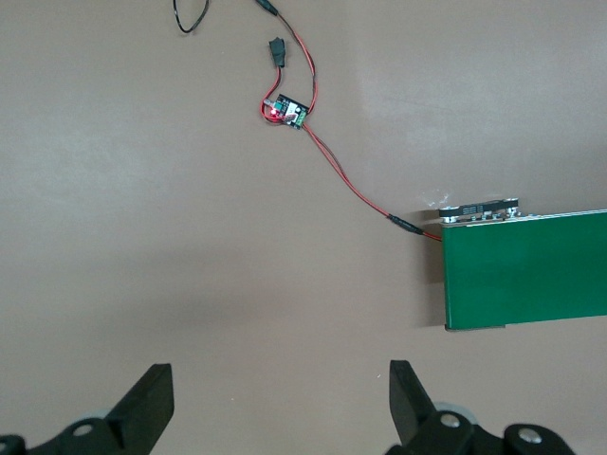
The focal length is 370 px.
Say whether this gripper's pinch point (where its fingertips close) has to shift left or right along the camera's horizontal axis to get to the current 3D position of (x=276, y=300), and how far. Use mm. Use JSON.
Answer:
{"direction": "left", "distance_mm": 38}

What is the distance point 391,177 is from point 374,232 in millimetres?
88

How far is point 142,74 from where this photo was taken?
0.54 metres

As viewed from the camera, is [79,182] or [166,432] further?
[166,432]

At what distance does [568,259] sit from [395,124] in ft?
1.00

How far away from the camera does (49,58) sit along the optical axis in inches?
21.37

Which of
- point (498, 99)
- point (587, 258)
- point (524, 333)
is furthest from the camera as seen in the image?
point (524, 333)

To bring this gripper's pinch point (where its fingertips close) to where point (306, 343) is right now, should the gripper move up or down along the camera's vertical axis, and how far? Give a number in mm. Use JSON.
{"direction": "down", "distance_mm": 122}

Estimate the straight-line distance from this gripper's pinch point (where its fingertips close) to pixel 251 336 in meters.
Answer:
0.46

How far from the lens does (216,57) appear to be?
0.54 meters

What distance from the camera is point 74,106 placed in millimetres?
553

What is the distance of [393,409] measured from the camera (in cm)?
14.1

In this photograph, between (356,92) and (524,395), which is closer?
(356,92)

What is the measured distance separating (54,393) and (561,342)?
855 millimetres

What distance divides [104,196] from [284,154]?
0.29 metres

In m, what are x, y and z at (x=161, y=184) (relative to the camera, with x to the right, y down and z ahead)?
(-0.224, -0.073, 0.568)

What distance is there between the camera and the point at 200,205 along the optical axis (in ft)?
1.88

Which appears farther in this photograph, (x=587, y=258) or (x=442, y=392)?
(x=442, y=392)

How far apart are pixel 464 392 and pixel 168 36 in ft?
2.40

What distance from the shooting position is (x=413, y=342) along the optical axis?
599 mm

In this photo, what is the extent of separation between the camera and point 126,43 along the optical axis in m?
0.54

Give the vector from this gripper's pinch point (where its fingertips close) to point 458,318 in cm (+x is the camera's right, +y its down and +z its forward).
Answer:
(22.6, 6.1, 35.5)

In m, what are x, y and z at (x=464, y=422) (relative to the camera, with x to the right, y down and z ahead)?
(0.045, 0.054, 0.103)

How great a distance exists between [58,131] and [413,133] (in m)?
0.54

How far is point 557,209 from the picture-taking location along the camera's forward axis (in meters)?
0.56

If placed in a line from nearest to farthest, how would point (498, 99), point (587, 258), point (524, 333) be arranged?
point (587, 258), point (498, 99), point (524, 333)

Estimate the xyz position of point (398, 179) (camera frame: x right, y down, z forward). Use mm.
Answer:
(141, -79, 561)
